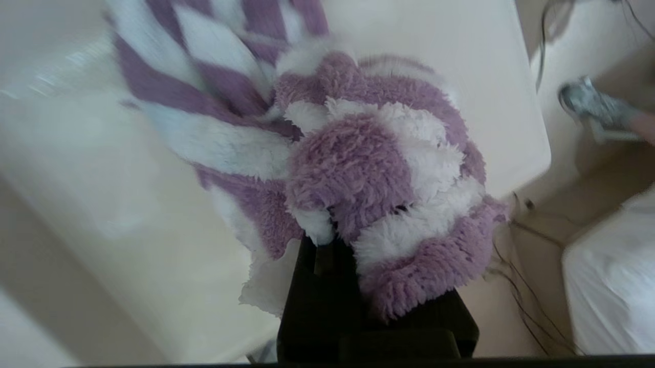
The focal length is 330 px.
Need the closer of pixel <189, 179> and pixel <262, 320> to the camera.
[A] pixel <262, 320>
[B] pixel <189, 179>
[B] pixel <189, 179>
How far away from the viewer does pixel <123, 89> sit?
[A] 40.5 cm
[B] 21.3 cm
[B] 21.3 cm
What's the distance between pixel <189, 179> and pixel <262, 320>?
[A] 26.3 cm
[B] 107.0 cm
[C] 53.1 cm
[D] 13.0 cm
[D] 13.0 cm
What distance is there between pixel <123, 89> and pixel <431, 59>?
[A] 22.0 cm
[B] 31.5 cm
[A] 22.0 cm
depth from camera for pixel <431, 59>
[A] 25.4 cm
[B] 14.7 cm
[A] 25.4 cm
